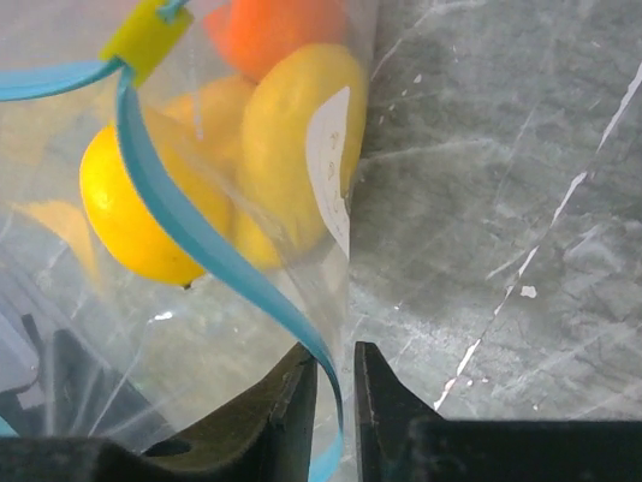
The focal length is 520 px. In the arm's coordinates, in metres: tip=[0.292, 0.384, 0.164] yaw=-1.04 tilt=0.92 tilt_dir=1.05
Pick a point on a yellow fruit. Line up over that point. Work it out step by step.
Yellow fruit: at (140, 245)
Where the gripper would land: (502, 296)
Gap right in the picture ~ -0.144 m
Gap up in the picture ~ 0.027 m
Picture right, in the arm's axes = (cos(yaw), sin(yaw)) = (cos(-1.04), sin(-1.04)) = (0.506, -0.862)
Picture up, in the arm's axes = (-sin(yaw), cos(yaw)) = (0.862, 0.506)
Move = gap right * picture right + gap up * picture up = -0.144 * (0.506, -0.862) + 0.027 * (0.862, 0.506) = (-0.050, 0.138) m
New position = tip + move = (0.292, 0.384) + (-0.050, 0.138) = (0.242, 0.522) m
Distance to move = sqrt((-0.050)**2 + 0.138**2) = 0.147 m
Already lined up (within 0.02 m)? 0.147 >= 0.02, so no
